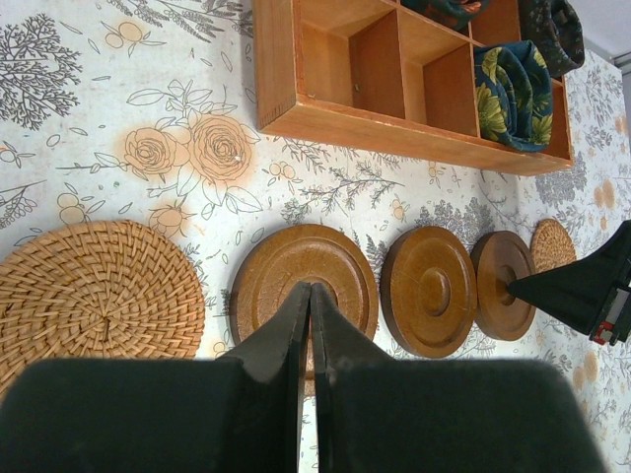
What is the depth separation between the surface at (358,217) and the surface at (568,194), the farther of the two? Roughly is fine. 208 mm
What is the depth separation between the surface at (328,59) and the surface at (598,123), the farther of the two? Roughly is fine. 299 mm
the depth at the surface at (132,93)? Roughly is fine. 205 mm
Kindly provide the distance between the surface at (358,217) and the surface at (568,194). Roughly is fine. 365 mm
